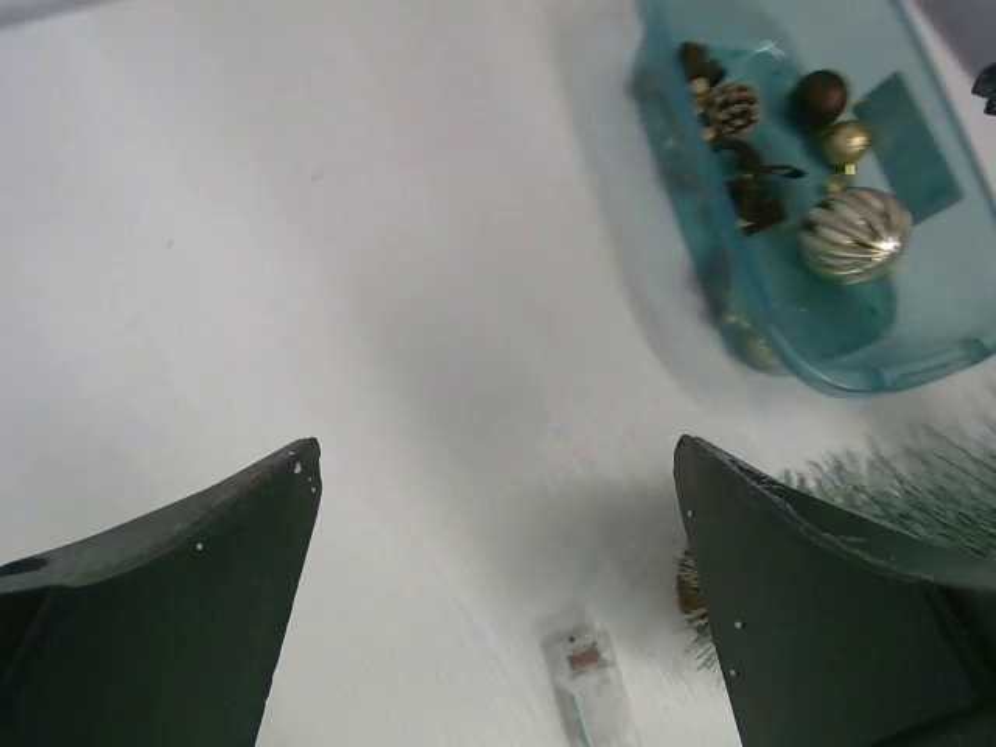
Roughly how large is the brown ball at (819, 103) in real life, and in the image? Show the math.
True size ≈ 4.8 cm
Edges: (819, 70), (819, 129)
Size in the image = 129 − 70 = 59 px
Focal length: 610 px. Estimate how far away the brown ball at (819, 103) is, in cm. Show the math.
Depth = focal length × true size / size in the image = 610 × 4.8 / 59 = 49.6 cm
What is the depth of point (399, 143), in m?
0.433
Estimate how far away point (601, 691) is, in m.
0.377
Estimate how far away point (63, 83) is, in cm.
38.0
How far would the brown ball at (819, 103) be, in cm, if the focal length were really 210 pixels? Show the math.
Depth = focal length × true size / size in the image = 210 × 4.8 / 59 = 17.1 cm
